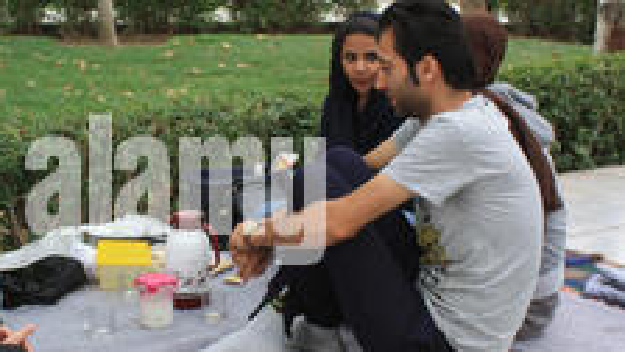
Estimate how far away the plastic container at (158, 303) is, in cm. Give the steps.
Edges: (155, 272), (155, 328)
Physical size ≈ 24.8 cm
Apparent size = 328 − 272 = 56 px
Focal length ≈ 1060 px
Depth = focal length × physical size ÷ apparent size = 1060 × 24.8 ÷ 56 = 469.4 cm
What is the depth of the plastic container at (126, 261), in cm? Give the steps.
Edges: (95, 264), (152, 264)
Physical size ≈ 27.8 cm
Apparent size = 152 − 95 = 57 px
Depth = focal length × physical size ÷ apparent size = 1060 × 27.8 ÷ 57 = 517.0 cm
